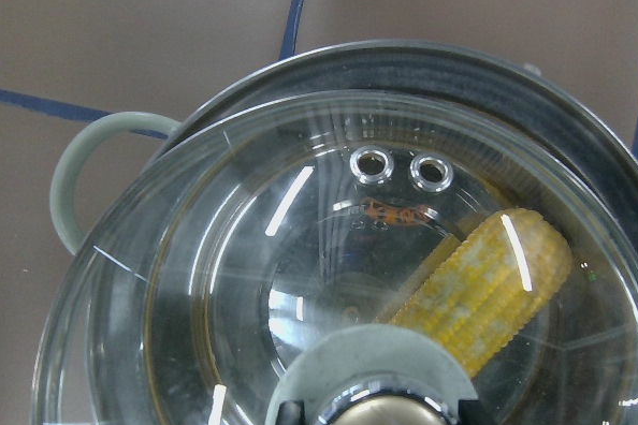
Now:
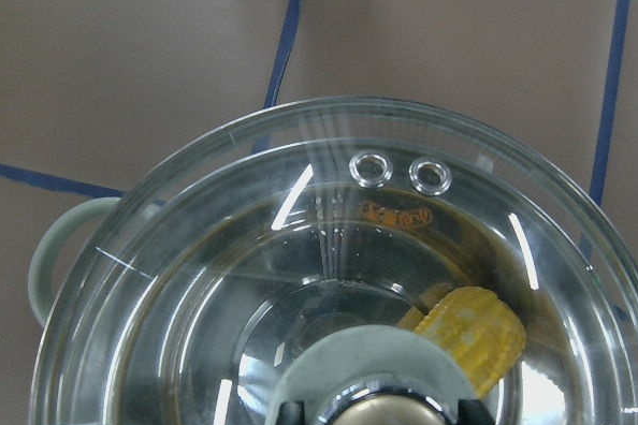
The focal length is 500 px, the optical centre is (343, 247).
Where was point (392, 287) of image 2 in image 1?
[426, 212]
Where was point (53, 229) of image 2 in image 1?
[73, 144]
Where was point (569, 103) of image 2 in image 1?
[620, 13]
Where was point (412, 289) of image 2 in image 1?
[448, 214]
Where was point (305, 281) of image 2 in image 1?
[337, 206]
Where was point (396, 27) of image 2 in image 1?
out of view
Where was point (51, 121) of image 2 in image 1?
[63, 44]
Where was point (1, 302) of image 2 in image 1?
[25, 234]
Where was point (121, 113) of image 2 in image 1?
[137, 33]
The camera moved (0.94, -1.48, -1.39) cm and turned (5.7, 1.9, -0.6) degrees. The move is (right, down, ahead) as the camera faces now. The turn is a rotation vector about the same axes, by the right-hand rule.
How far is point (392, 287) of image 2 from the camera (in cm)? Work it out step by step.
Match in image 1: (426, 212)
Lens distortion: small
With the camera's turn undone = (426, 212) rotated by (-5.7, -1.9, 0.6) degrees = (409, 263)
Disparity in y = 263 - 287 = -24 px
Pixels from centre = 263 - 247 = 16 px
Depth = (focal length * move down - pixels from centre * move ahead) / disparity = (500 * (-1.48) - 16 * (-1.39)) / (-24) = (-740 - (-22.24)) / (-24) = -717.76 / (-24) = 29.9 cm
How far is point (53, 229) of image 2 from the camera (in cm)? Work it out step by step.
Match in image 1: (73, 144)
Lens distortion: small
With the camera's turn undone = (73, 144) rotated by (-5.7, -1.9, 0.6) degrees = (57, 191)
Disparity in y = 191 - 229 = -38 px
Pixels from centre = 191 - 247 = -56 px
Depth = (focal length * move down - pixels from centre * move ahead) / disparity = (500 * (-1.48) - (-56) * (-1.39)) / (-38) = (-740 - 77.84) / (-38) = -817.84 / (-38) = 21.5 cm
